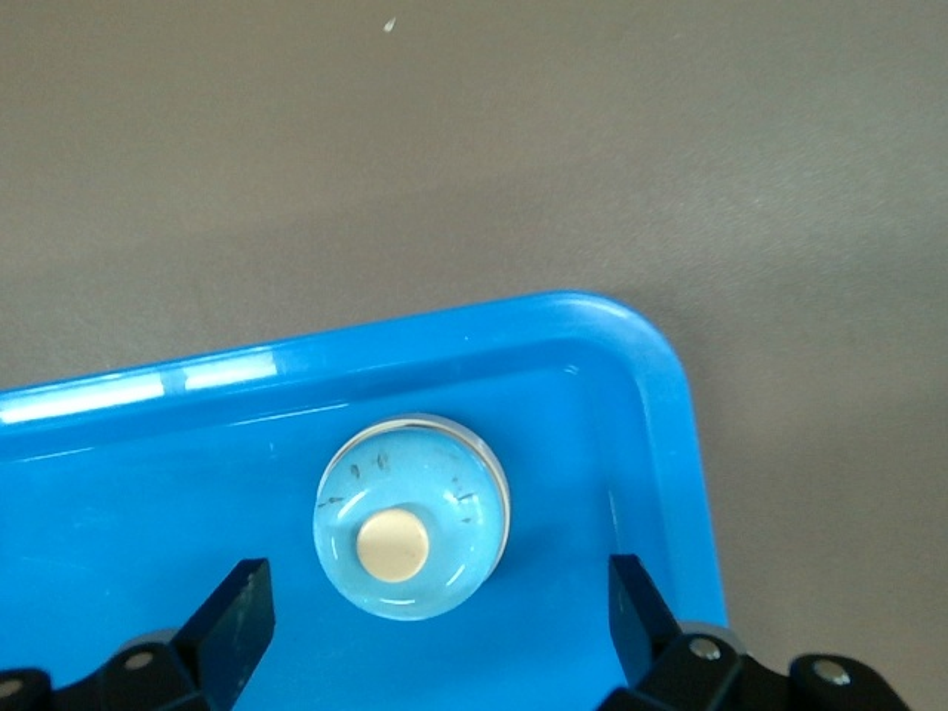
### Work out how far the light blue bell is from the camera's viewpoint. Measure in m. No need to be exact. Just the number.
0.16

### need to line up on the light blue bell, how much each way
Measure in m. No need to be exact. Just the number. Positive means left and down.
(+0.01, -0.02)

